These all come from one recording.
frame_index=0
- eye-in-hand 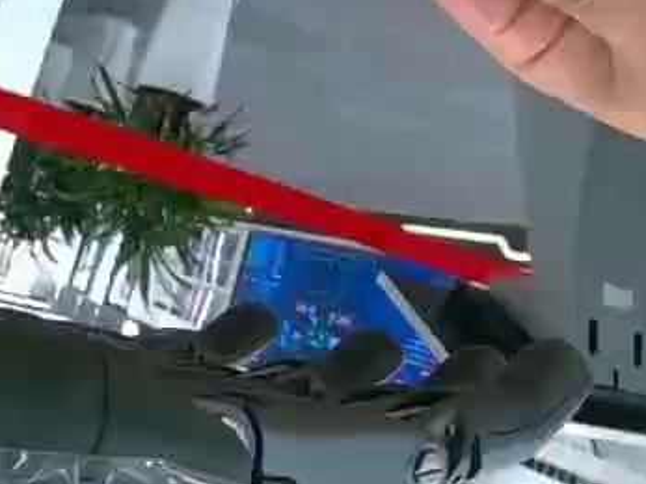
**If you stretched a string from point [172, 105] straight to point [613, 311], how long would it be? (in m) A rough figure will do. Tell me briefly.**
Just about 2.0 m.

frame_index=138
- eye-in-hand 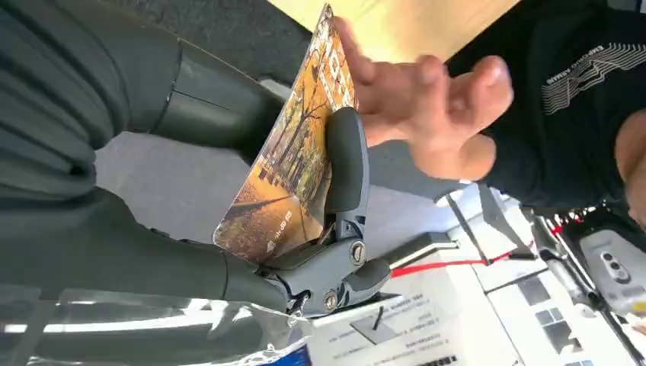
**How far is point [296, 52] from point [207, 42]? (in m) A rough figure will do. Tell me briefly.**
About 0.4 m, straight-line.

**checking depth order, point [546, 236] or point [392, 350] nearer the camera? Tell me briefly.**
Point [546, 236], by the look of it.

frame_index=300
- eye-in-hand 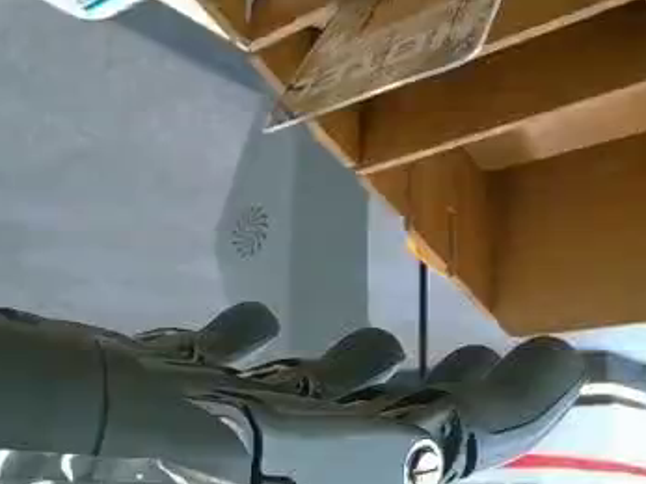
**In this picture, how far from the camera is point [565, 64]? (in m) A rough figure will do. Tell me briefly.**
I'd say 0.2 m.

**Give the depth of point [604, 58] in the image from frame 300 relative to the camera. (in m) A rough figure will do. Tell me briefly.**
0.2 m, roughly.

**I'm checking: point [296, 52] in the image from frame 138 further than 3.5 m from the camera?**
No.

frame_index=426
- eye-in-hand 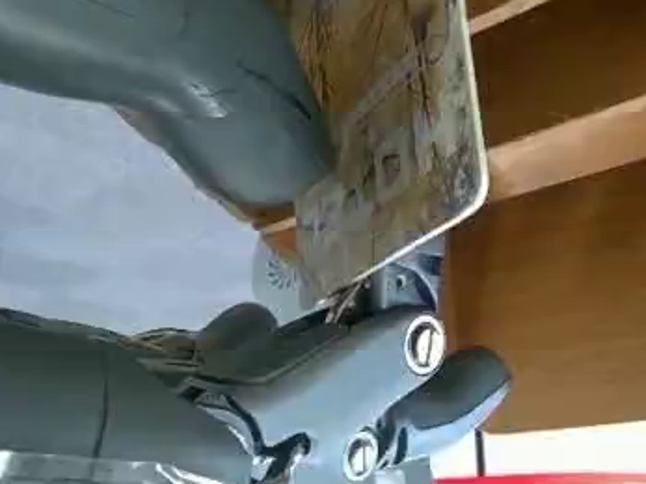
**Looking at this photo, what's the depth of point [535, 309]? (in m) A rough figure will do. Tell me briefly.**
It's roughly 0.2 m from the lens.

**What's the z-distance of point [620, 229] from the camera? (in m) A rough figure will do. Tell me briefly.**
Depth: 0.2 m.

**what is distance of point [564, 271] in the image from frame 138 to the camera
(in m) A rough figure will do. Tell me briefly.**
1.6 m, roughly.

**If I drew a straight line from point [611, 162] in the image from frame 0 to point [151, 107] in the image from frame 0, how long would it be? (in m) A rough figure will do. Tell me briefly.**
I'd say 1.9 m.

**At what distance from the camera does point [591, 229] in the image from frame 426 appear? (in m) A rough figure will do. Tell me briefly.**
Depth: 0.2 m.

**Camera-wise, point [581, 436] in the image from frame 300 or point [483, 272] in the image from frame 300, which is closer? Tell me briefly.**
Looks like point [483, 272] in the image from frame 300.

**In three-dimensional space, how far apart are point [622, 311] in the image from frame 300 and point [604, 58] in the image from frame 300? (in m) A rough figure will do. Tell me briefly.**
My estimate is 0.1 m.

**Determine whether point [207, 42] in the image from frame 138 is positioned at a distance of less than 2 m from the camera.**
Yes.

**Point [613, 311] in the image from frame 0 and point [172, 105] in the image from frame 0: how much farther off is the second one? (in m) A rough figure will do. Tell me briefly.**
Just about 1.6 m.

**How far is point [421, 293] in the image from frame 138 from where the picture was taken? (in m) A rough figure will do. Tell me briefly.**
I'd say 5.3 m.

